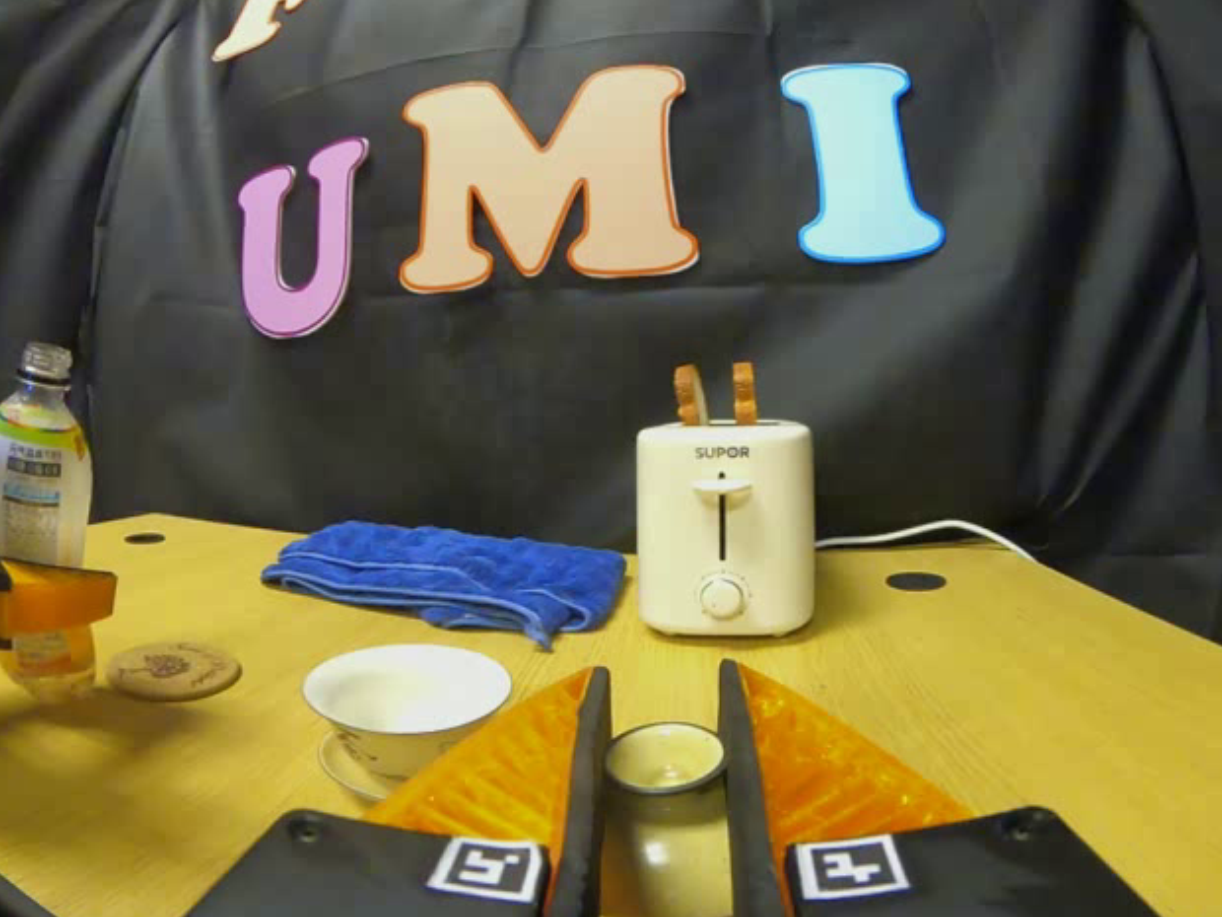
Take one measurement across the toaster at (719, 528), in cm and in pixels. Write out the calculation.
Physical size ≈ 13.5 cm
Opposite edges: (637, 528), (813, 528)
Size in the image = 813 - 637 = 176 px
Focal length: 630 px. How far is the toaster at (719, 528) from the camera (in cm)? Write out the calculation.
Distance = focal length * physical size / size in the image = 630 * 13.5 / 176 = 48.3 cm
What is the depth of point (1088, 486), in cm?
69.9
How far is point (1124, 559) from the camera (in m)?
0.674
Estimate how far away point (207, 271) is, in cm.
85.6
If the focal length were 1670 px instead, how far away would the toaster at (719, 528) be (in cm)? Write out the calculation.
Distance = focal length * physical size / size in the image = 1670 * 13.5 / 176 = 128.1 cm
